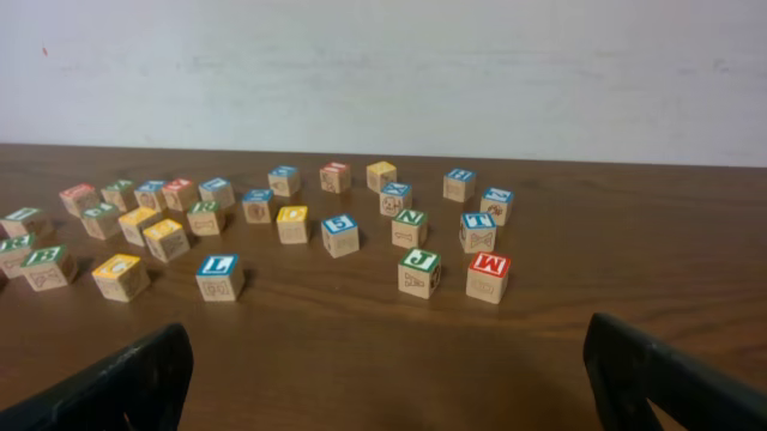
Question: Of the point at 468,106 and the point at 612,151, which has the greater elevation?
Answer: It's the point at 468,106.

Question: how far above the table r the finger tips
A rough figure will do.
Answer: I'd estimate 17 centimetres.

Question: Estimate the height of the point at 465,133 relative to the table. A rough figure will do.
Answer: It's 4 centimetres up.

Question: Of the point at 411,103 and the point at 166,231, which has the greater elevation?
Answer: It's the point at 411,103.

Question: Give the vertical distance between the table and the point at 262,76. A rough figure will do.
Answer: Its height is 12 centimetres.

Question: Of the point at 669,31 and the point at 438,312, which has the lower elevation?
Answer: It's the point at 438,312.

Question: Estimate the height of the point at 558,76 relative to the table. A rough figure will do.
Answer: Its height is 12 centimetres.

